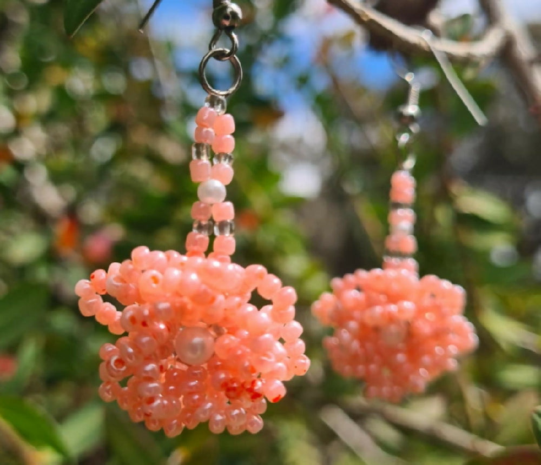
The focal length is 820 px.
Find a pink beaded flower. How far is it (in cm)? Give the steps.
Position in the image: (197, 316)
Opposite edges: (191, 426), (208, 99)
Size in the image = sqrt((208 - 191)^2 + (426 - 99)^2) = 327 px
Real size ≈ 3.9 cm
Distance from the camera = focal length * real size / size in the image = 820 * 3.9 / 327 = 9.8 cm
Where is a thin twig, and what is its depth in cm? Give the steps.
Position in the image: (426, 426)
Opposite edges: (348, 402), (500, 450)
Size in the image = sqrt((500 - 348)^2 + (450 - 402)^2) = 159 px
Real size ≈ 3.3 cm
Distance from the camera = focal length * real size / size in the image = 820 * 3.3 / 159 = 17.0 cm
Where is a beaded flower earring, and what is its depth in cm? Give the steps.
Position in the image: (396, 303)
Opposite edges: (390, 400), (409, 73)
Size in the image = sqrt((409 - 390)^2 + (400 - 73)^2) = 328 px
Real size ≈ 5.0 cm
Distance from the camera = focal length * real size / size in the image = 820 * 5.0 / 328 = 12.5 cm
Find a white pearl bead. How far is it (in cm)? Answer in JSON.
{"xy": [194, 345], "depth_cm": 9.5}
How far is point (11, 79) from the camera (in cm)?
20.5
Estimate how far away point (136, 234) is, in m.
0.191
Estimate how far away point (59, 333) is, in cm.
18.5
